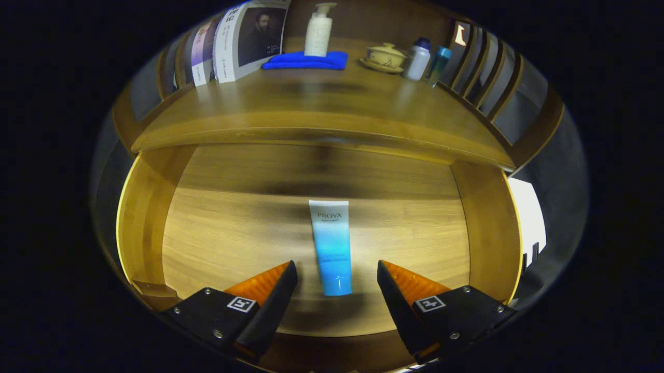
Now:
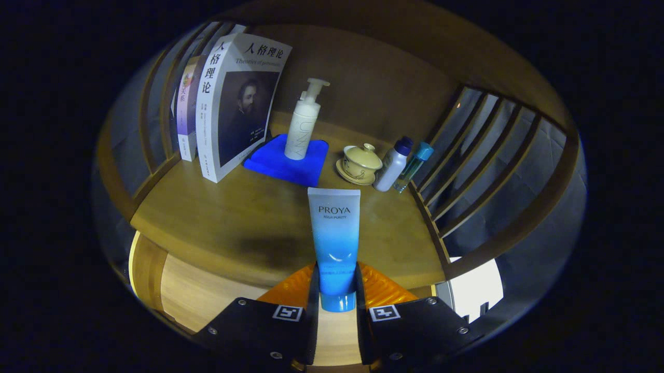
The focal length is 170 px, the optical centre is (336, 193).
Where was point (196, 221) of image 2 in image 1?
[211, 108]
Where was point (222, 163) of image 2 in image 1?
[240, 65]
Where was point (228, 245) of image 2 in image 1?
[248, 111]
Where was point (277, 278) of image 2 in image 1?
[317, 126]
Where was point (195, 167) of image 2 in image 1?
[209, 84]
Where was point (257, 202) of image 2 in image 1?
[283, 81]
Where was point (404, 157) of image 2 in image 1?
[427, 50]
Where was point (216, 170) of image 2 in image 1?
[234, 70]
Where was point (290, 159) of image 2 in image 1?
[311, 56]
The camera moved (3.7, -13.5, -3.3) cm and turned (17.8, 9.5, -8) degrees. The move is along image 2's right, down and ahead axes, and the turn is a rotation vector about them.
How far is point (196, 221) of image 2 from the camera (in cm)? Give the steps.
Same point in image 1: (211, 108)
Lens distortion: too large to triangulate
Estimated depth ≈ 16.9 cm
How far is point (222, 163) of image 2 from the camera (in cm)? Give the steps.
Same point in image 1: (240, 65)
Lens distortion: too large to triangulate
Estimated depth ≈ 21.9 cm
